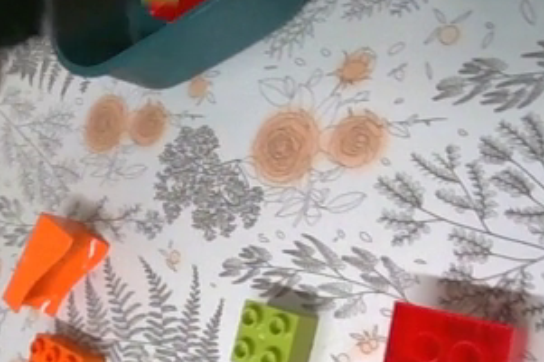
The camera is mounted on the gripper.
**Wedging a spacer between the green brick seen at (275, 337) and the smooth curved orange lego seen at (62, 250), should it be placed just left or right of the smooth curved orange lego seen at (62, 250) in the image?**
Right

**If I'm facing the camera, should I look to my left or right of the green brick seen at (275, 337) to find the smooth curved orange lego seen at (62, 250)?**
Right

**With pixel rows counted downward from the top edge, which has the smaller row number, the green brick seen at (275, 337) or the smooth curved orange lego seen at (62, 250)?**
The smooth curved orange lego

